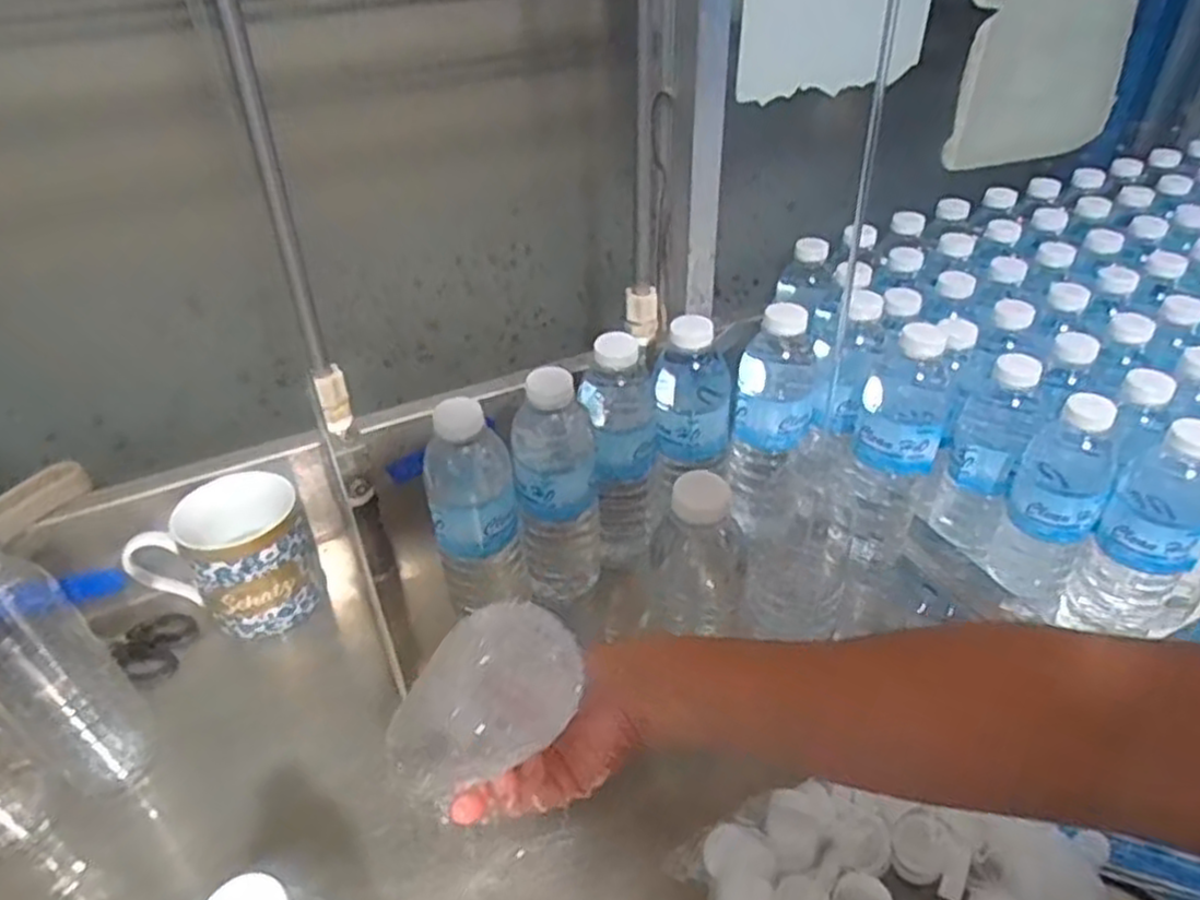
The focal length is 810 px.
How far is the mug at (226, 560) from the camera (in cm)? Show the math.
Opposite edges: (121, 560), (320, 560)
True size ≈ 15.5 cm
Size in pixels = 320 − 121 = 199 px
Depth = focal length × true size ÷ size in pixels = 810 × 15.5 ÷ 199 = 63.1 cm
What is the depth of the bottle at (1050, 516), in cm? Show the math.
Opposite edges: (1105, 396), (1007, 592)
True size ≈ 16.5 cm
Size in pixels = √((1105 − 1007)² + (592 − 396)²) = 219 px
Depth = focal length × true size ÷ size in pixels = 810 × 16.5 ÷ 219 = 61.0 cm
